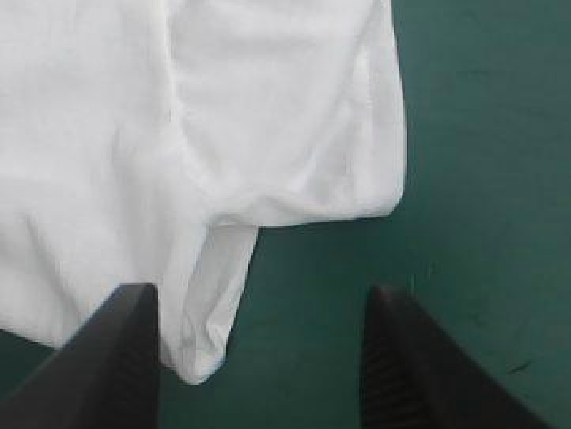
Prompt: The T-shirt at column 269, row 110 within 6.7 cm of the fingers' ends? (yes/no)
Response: no

